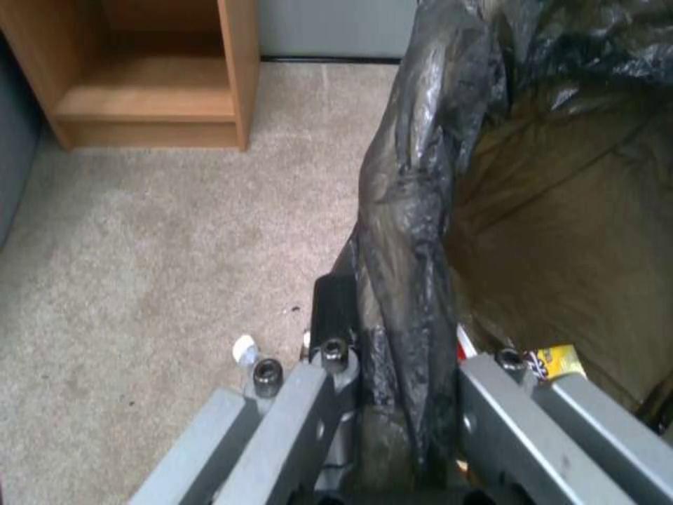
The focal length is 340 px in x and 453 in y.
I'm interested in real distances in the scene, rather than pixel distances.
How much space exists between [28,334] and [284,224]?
1.518 ft

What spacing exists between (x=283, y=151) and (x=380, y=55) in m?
0.45

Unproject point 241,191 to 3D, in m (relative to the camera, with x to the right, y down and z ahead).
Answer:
(-0.215, -0.102, 0.773)

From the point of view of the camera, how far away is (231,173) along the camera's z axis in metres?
0.80

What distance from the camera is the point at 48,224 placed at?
69.2cm

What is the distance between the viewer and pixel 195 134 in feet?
2.74

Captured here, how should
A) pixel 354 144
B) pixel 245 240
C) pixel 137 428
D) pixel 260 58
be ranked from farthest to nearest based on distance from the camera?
pixel 260 58, pixel 354 144, pixel 245 240, pixel 137 428

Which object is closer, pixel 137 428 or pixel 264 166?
pixel 137 428

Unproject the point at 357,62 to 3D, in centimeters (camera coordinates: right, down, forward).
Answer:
(6.3, -45.1, 108.7)

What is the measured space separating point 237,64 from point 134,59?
33.1 centimetres

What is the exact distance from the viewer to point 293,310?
24.16 inches

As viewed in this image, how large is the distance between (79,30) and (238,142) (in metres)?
0.43

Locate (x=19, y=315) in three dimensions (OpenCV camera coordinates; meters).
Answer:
(-0.550, 0.083, 0.588)

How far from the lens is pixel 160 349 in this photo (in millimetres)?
577

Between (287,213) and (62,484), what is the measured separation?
490mm

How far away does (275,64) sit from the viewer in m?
1.05

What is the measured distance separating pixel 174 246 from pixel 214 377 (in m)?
0.24

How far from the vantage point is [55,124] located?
0.78m

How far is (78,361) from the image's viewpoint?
556 millimetres

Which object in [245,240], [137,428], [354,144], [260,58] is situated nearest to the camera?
[137,428]

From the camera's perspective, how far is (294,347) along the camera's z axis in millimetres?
578

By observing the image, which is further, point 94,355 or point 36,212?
point 36,212
